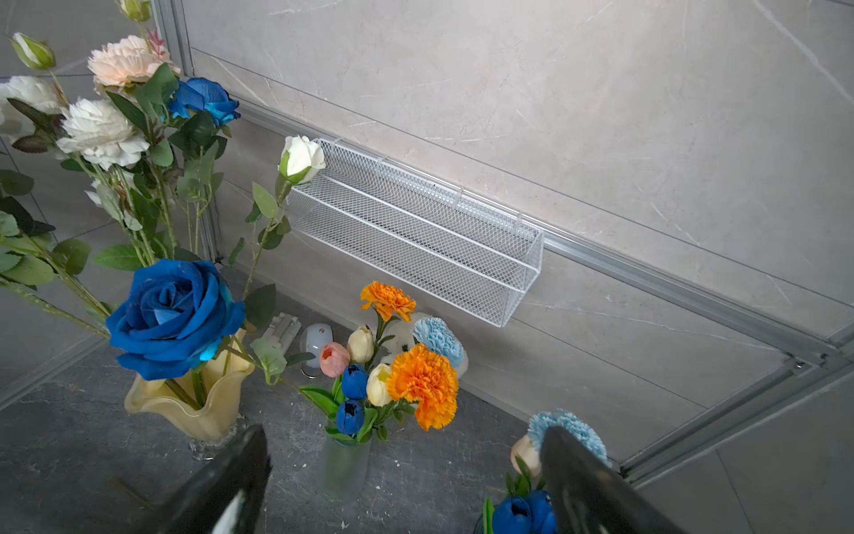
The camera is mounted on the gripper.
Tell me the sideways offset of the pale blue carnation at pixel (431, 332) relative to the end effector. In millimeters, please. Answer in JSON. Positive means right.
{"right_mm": 22}
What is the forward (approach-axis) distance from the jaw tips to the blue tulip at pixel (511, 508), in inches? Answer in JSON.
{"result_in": 4.0}
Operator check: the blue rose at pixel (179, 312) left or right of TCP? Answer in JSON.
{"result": "left"}
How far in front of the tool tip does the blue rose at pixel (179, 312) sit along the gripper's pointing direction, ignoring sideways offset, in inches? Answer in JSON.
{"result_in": 3.3}
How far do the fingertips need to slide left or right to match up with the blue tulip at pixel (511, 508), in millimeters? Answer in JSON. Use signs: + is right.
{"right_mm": 97}
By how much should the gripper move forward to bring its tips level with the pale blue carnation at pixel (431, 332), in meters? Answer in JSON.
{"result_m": 0.226}
